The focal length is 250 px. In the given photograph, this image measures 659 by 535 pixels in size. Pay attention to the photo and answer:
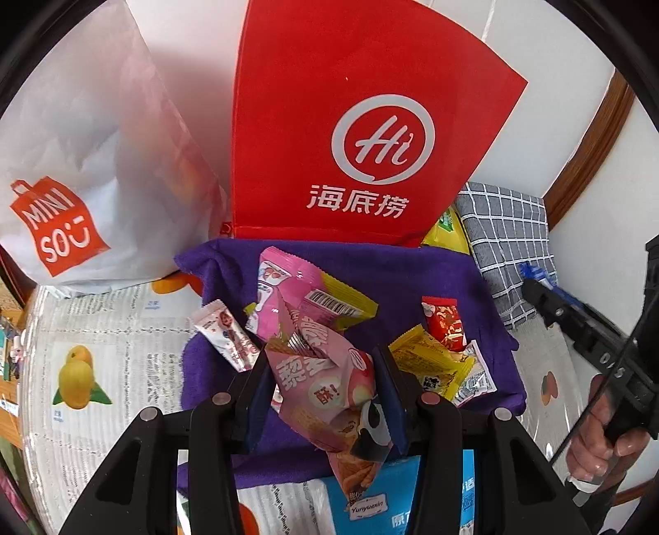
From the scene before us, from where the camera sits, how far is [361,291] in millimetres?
273

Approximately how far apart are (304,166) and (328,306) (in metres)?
0.106

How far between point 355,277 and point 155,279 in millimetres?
214

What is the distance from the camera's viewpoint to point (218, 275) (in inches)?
8.28

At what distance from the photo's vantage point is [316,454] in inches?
6.50

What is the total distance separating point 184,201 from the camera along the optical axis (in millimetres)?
179

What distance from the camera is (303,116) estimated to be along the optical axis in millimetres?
139

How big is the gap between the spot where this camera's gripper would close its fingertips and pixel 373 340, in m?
0.126

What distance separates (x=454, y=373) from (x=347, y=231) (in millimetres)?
170

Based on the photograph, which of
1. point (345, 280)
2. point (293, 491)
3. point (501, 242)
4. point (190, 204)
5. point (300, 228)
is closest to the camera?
point (293, 491)

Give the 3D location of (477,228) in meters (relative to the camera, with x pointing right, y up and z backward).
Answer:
(0.215, 0.081, -0.303)

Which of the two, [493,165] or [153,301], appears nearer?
[153,301]

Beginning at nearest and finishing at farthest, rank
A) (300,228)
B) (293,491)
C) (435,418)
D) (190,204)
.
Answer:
(435,418), (293,491), (190,204), (300,228)

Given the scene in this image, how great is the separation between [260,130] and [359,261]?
0.564ft

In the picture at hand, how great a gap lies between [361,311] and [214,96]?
262mm

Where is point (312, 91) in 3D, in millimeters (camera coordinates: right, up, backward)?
(-8, 121, -124)

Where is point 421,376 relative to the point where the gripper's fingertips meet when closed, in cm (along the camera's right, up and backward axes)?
(8.7, -4.6, -7.5)

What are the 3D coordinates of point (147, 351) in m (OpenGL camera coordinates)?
(-0.160, -0.059, -0.181)

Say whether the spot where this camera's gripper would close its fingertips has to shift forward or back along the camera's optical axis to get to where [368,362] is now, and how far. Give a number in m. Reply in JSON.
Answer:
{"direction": "back", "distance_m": 0.026}

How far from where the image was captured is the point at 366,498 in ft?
0.382

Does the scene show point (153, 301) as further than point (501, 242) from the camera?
No

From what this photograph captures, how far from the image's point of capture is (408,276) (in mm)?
296

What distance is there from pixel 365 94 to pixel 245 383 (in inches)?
6.93

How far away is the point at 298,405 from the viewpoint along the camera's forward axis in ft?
0.288

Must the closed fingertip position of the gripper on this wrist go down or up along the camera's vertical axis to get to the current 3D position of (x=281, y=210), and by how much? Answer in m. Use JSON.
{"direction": "up", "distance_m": 0.101}

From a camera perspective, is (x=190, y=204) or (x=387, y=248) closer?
(x=190, y=204)

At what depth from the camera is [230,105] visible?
0.679ft
